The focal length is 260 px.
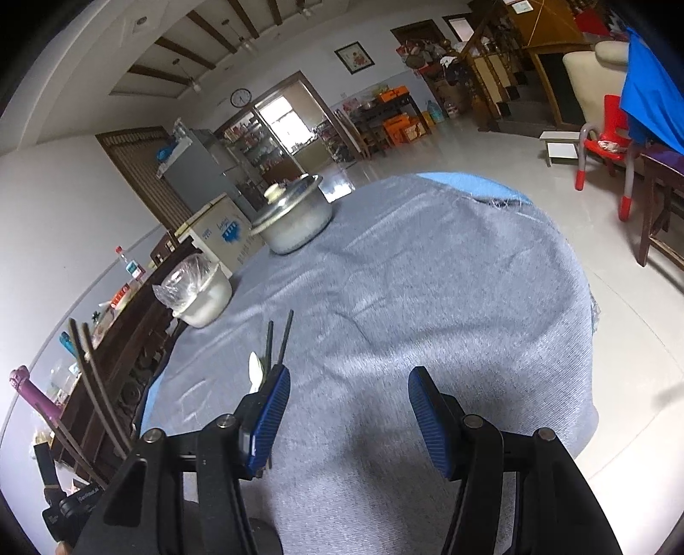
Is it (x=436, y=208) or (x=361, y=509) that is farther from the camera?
(x=436, y=208)

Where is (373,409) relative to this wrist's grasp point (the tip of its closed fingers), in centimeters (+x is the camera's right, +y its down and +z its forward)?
(2.1, 5.4, 7.6)

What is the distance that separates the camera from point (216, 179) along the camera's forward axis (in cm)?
250.2

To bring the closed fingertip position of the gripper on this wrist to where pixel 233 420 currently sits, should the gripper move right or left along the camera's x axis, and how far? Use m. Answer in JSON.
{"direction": "left", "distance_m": 0.040}

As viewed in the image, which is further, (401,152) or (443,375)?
(401,152)

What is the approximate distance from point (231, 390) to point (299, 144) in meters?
4.941

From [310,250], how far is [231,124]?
15.378ft

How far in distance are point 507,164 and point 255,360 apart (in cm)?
210.5

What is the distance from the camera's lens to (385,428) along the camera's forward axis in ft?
0.613

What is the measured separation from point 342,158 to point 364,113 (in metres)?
1.264

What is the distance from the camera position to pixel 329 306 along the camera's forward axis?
34.6 centimetres

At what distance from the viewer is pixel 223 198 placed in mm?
2295

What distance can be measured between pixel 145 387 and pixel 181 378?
0.198 metres

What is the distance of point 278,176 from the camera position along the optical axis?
4.204 m

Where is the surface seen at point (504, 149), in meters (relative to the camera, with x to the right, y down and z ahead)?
(1.387, -1.335, 1.710)

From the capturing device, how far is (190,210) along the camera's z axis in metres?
2.664

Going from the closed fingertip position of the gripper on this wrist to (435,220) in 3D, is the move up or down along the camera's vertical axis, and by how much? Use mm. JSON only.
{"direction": "up", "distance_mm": 153}

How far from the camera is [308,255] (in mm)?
516

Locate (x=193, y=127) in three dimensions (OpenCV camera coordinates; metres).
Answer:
(-2.755, -3.122, 3.340)

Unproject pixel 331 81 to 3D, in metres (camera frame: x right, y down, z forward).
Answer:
(-0.249, -3.753, 3.319)

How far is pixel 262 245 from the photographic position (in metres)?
2.603

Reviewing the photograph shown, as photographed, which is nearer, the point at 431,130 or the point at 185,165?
the point at 185,165

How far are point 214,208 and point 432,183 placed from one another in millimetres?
2177

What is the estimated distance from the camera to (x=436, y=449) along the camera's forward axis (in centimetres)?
7.4

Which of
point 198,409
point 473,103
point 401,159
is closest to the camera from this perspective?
point 198,409

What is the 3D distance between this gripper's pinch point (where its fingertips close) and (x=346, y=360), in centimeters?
13.3

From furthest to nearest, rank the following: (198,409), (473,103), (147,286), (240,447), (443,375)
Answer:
1. (473,103)
2. (147,286)
3. (198,409)
4. (443,375)
5. (240,447)
